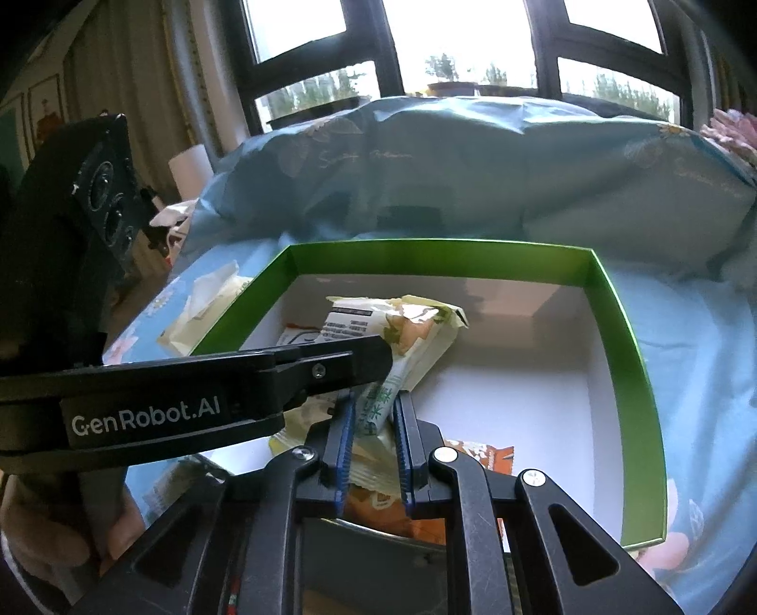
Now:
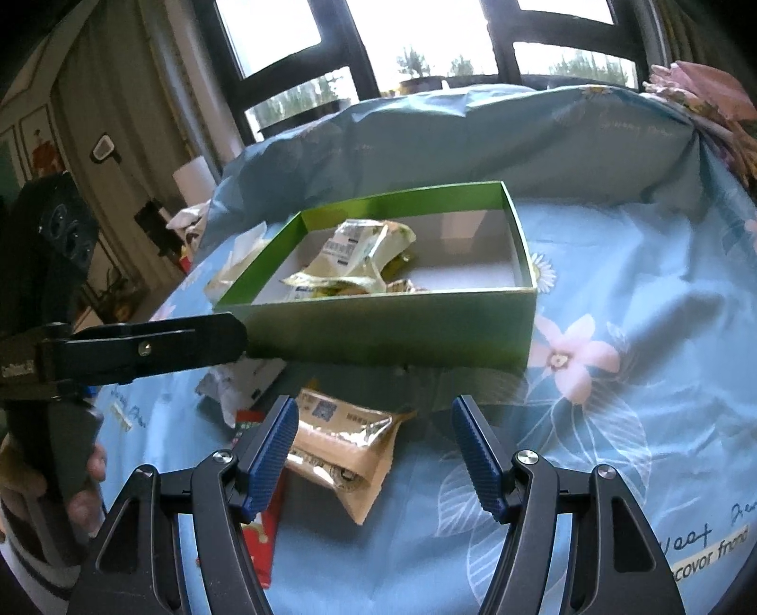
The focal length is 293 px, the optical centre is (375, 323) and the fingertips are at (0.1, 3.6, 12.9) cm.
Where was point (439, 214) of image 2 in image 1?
[492, 280]
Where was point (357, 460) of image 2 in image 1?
out of view
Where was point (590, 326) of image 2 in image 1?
[673, 505]
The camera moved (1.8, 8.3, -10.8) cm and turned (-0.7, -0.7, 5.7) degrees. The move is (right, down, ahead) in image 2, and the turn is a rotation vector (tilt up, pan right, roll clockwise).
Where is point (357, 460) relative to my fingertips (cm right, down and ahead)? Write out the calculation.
Same point in image 1: out of view, so can't triangulate
Estimated depth ≈ 14.5 cm
Right of the camera ≈ -1.0 cm
Down from the camera ≈ 7.4 cm
From the fingertips = (right, down, depth) − fingertips = (-1.0, 7.4, 14.5) − (0.1, 3.6, 12.9) = (-1.1, 3.8, 1.6) cm
If I closed now, would that point be between the fingertips? no
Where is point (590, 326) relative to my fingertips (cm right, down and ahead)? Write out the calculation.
Same point in image 1: (673, 505)
Lens distortion: too large to triangulate
Estimated depth ≈ 17.9 cm
Right of the camera ≈ 16.3 cm
Down from the camera ≈ 0.2 cm
From the fingertips = (right, down, depth) − fingertips = (16.3, 0.2, 17.9) − (0.1, 3.6, 12.9) = (16.2, -3.4, 5.0) cm
If I closed now, would that point be between the fingertips? no
